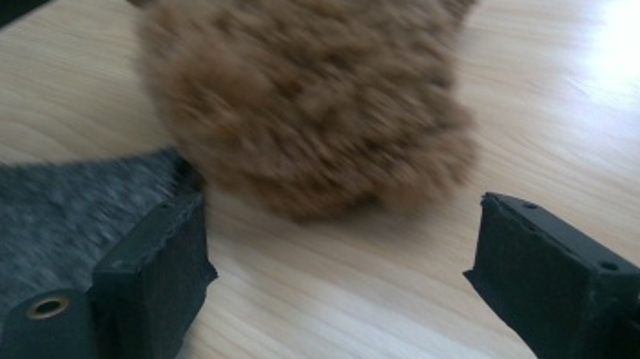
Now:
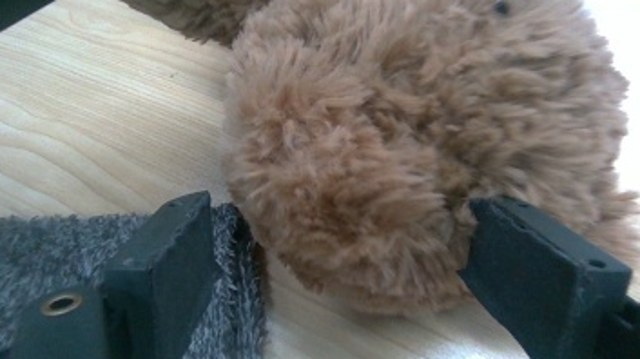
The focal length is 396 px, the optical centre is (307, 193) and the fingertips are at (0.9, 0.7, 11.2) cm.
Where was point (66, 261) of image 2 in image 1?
[41, 193]
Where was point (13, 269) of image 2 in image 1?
out of view
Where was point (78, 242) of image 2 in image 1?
[52, 178]
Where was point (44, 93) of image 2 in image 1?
[32, 78]
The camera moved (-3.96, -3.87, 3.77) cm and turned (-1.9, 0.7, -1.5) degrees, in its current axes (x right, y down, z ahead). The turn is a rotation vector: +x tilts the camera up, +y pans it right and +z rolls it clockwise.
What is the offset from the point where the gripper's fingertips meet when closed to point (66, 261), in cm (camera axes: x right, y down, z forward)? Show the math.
Same point in image 1: (41, 193)
Lens distortion: small
Without the rotation = (41, 193) rotated by (1.9, -0.7, 1.5) degrees = (34, 173)
Parallax in y = 173 - 261 = -88 px
Pixels from centre = 173 - 193 = -20 px
Depth = (focal length * move down - pixels from centre * move ahead) / parallax = (396 * (-3.87) - (-20) * 3.77) / (-88) = (-1532.52 - (-75.4)) / (-88) = -1457.12 / (-88) = 16.6 cm
Right of the camera ≈ -10.3 cm
Down from the camera ≈ 2.9 cm
From the fingertips = (right, down, depth) - fingertips = (-10.3, 2.9, 16.6) - (0.9, 0.7, 11.2) = (-11.2, 2.2, 5.4) cm
If I closed now, would that point be between the fingertips? no
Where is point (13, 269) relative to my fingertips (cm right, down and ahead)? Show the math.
Same point in image 1: out of view, so can't triangulate
Depth ≈ 16.0 cm
Right of the camera = (x - centre x) * depth / focal length = (13 - 307) * 16.0 / 396 = -11.9 cm
Down from the camera = (y - centre y) * depth / focal length = (269 - 193) * 16.0 / 396 = 3.1 cm
From the fingertips = (right, down, depth) - fingertips = (-11.9, 3.1, 16.0) - (0.9, 0.7, 11.2) = (-12.8, 2.4, 4.8) cm
If I closed now, would that point be between the fingertips? no
